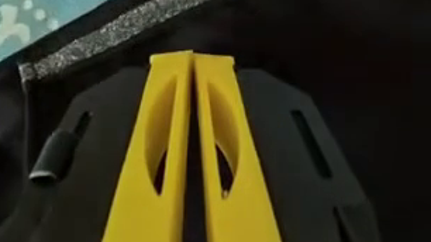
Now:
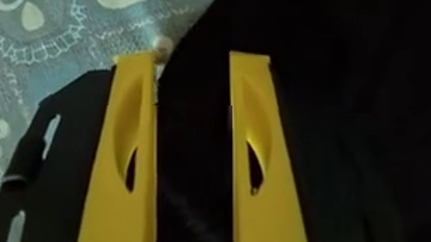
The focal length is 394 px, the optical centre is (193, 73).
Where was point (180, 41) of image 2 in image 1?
out of view
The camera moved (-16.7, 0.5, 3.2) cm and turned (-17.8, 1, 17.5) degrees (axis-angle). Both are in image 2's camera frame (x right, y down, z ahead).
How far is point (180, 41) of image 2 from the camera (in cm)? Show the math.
In image 1: out of view, so can't triangulate
Depth by eye ≈ 21.8 cm
